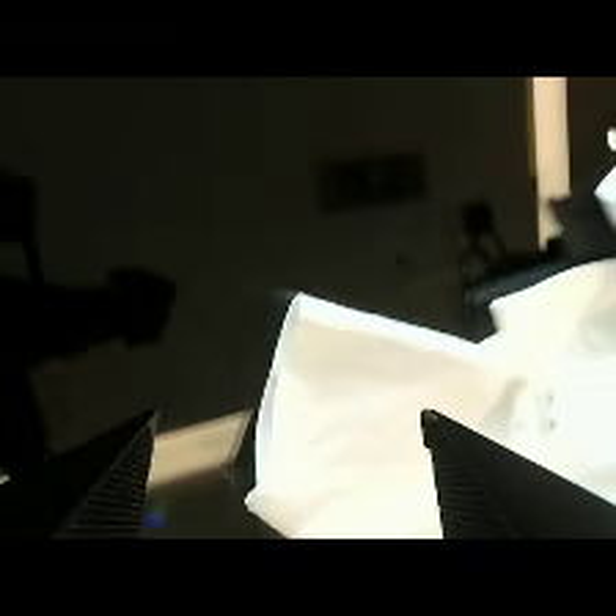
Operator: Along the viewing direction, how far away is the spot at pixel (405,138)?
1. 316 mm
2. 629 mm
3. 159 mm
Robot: 1
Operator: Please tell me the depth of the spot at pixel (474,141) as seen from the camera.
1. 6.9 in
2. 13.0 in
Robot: 2
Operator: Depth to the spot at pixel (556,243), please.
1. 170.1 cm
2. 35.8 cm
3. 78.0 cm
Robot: 2
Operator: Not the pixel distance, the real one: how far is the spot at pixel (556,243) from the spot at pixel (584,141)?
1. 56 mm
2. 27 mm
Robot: 1
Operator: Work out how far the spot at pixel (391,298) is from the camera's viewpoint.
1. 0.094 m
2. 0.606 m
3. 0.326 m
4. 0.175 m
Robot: 3
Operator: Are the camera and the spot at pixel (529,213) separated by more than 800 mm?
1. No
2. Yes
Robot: 1
